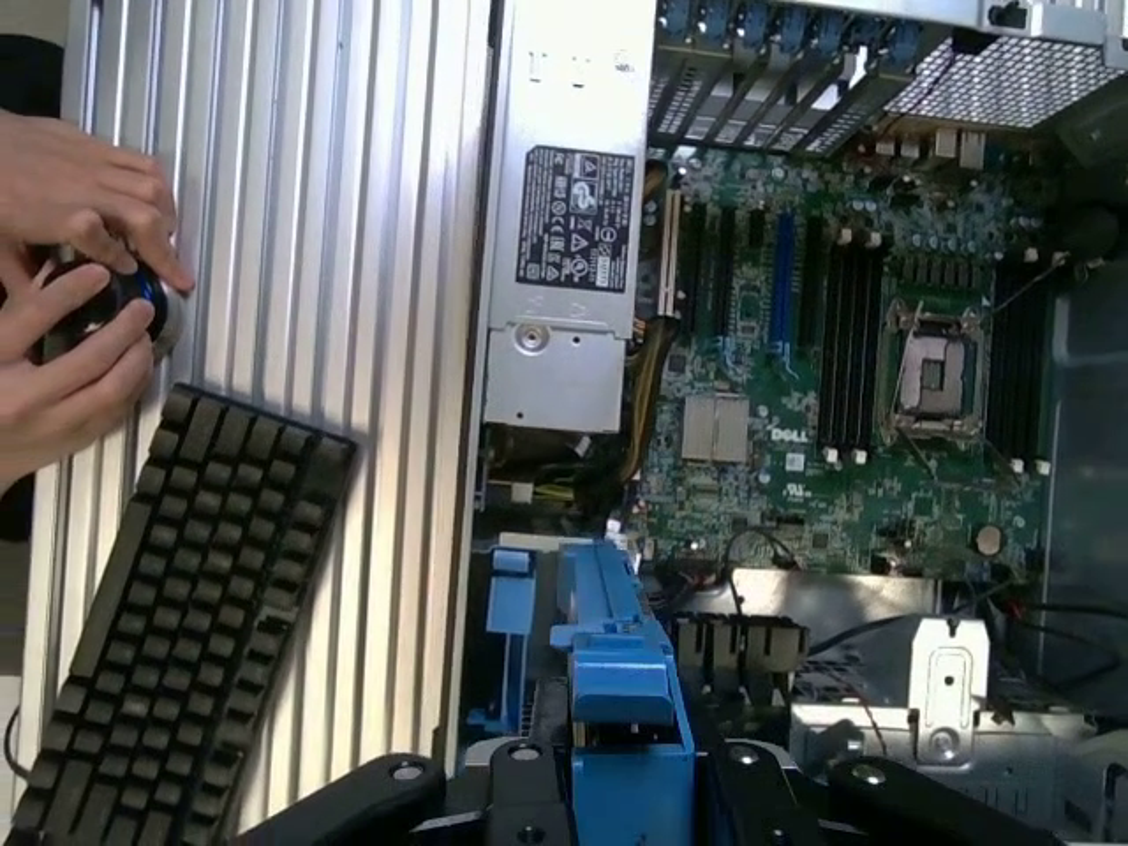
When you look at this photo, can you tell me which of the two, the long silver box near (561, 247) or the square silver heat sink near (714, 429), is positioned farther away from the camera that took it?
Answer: the square silver heat sink
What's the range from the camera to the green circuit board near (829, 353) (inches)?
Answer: 18.8 inches
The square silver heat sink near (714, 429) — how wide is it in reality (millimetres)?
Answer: 44 millimetres
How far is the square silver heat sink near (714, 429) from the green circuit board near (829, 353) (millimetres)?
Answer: 98 millimetres
